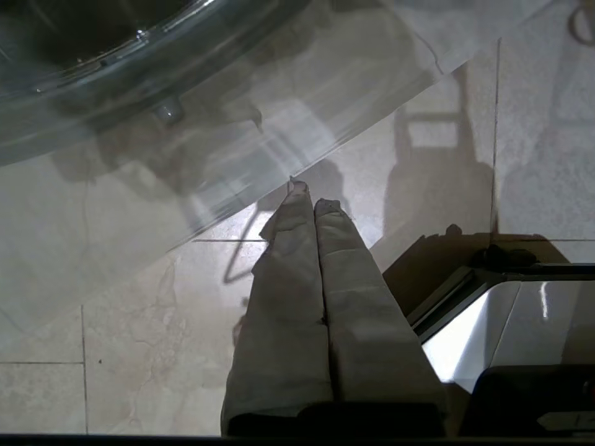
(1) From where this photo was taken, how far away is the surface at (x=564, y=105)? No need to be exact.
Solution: Approximately 67 cm
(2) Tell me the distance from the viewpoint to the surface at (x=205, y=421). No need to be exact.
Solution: Approximately 66 cm
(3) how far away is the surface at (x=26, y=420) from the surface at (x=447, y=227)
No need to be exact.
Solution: Approximately 77 cm
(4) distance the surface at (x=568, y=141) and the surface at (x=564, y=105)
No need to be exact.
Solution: Approximately 6 cm
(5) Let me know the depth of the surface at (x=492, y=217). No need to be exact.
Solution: Approximately 67 cm
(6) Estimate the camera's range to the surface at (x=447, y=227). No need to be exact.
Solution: Approximately 67 cm
